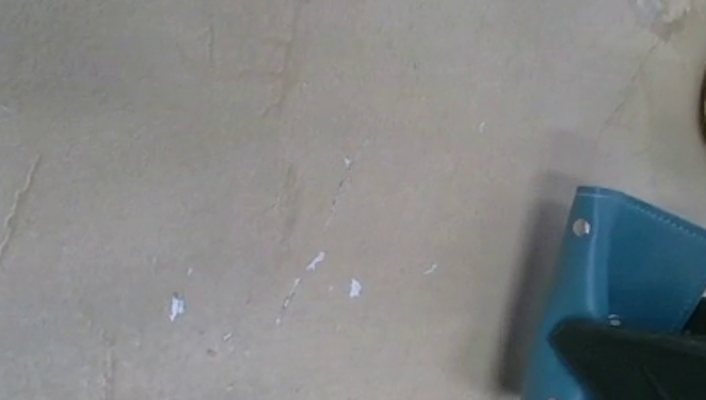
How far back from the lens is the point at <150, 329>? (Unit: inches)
About 9.4 inches.
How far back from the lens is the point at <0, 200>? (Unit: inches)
About 8.1 inches.
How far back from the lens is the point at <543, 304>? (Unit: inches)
About 12.5 inches.
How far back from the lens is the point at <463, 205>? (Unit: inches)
About 12.2 inches.
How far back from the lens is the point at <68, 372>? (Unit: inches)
About 8.9 inches.
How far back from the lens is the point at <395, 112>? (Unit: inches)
About 11.0 inches.
